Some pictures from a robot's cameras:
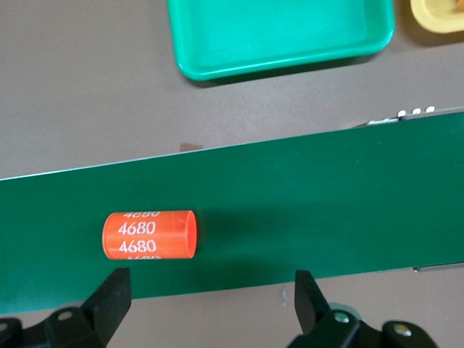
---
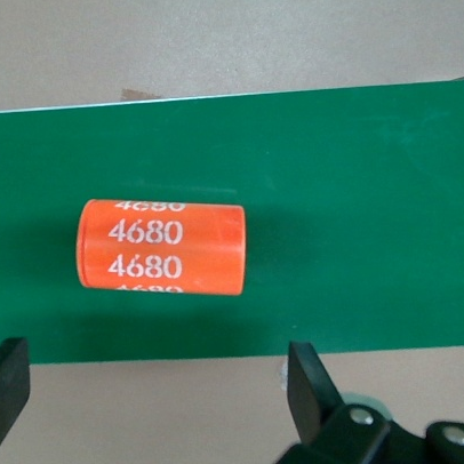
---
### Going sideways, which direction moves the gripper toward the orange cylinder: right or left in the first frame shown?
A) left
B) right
A

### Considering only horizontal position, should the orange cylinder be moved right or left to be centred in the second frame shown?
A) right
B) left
A

